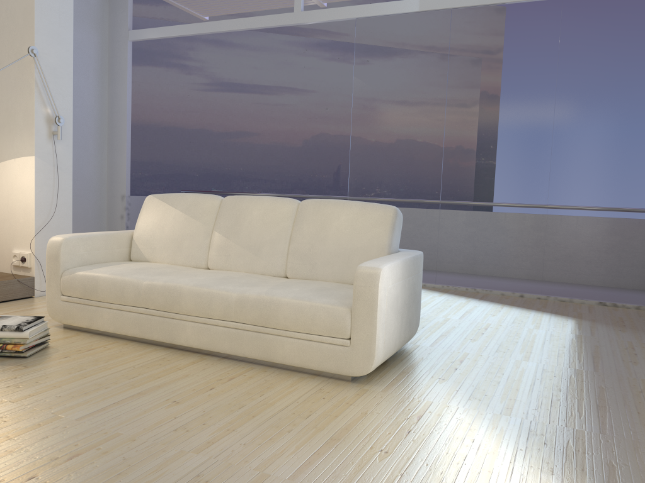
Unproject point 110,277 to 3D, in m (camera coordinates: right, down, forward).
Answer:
(-1.22, 0.21, 3.22)

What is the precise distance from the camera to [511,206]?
17.4ft

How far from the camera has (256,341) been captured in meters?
2.83

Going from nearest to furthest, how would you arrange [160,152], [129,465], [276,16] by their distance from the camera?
[129,465] < [276,16] < [160,152]

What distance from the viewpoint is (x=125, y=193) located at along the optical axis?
723 centimetres

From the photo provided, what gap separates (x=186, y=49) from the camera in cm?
1049

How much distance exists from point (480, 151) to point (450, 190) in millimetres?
468

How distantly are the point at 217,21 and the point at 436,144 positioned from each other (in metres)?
3.00

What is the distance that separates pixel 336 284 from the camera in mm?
3119

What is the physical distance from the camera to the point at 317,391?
2503 millimetres

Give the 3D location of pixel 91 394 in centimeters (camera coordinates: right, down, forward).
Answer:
(-98, 65, 236)

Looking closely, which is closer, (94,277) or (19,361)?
(19,361)

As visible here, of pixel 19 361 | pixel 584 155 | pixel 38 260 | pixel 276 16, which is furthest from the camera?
pixel 276 16

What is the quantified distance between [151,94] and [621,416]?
9823 millimetres

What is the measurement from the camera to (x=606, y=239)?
4977 mm

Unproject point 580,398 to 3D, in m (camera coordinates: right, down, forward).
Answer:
(1.18, 0.72, 2.55)

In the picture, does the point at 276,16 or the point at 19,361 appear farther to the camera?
the point at 276,16

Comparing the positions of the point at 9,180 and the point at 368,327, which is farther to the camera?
the point at 9,180

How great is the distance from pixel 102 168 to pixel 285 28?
18.7ft

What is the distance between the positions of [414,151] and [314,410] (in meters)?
3.86

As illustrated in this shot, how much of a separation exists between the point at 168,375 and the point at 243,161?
28.3 feet

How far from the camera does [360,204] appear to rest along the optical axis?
3.29m

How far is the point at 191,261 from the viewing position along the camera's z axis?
143 inches
